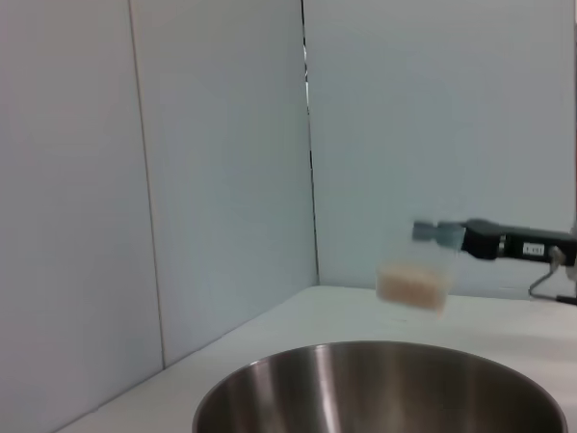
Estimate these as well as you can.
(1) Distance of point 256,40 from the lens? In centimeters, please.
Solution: Around 83.0 cm.
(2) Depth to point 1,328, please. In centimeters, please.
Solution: Approximately 49.4 cm.
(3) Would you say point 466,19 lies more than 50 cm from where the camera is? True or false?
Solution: True
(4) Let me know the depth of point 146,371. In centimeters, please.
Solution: It's 64.8 cm away.
